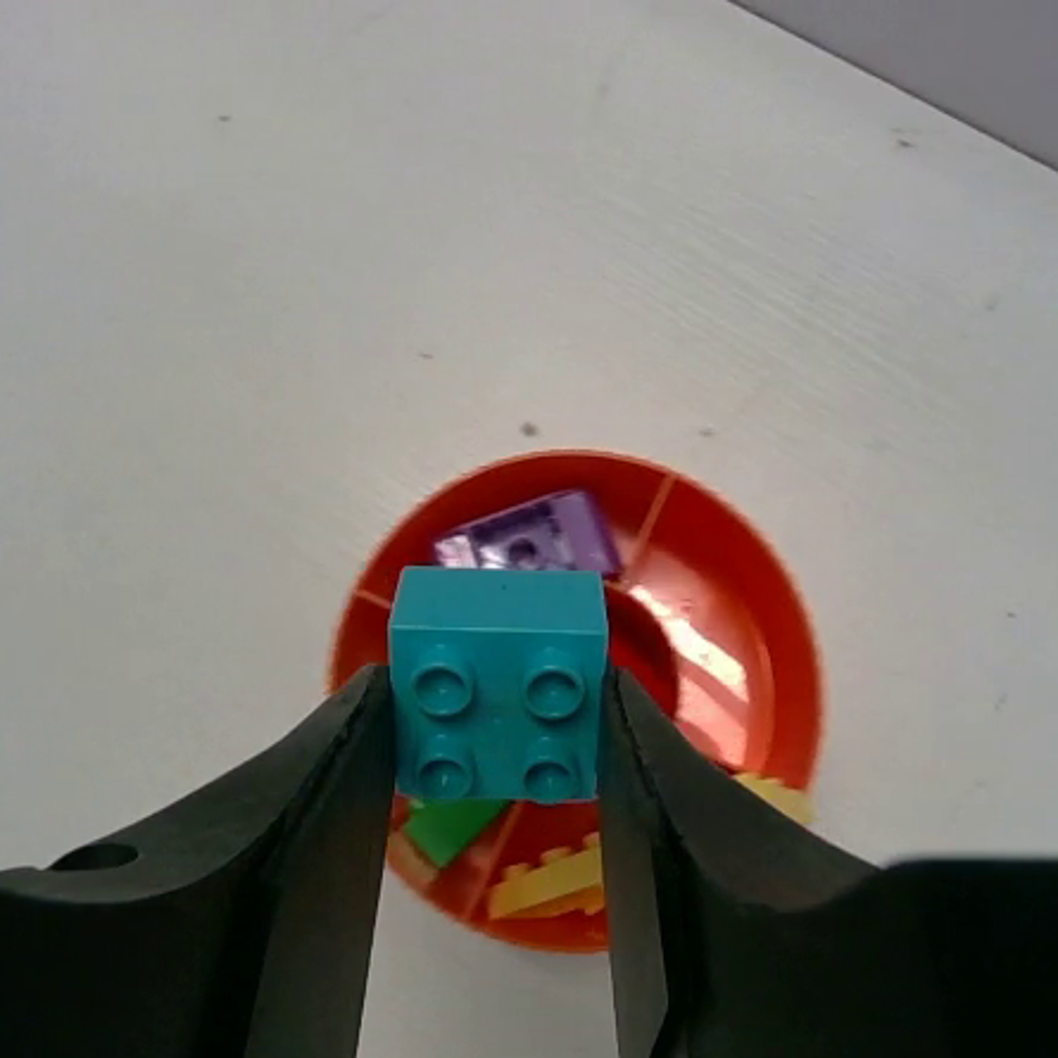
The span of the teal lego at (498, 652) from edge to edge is 3.0 centimeters.
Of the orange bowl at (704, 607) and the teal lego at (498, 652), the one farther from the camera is the orange bowl.
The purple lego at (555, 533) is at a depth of 30.9 centimeters.
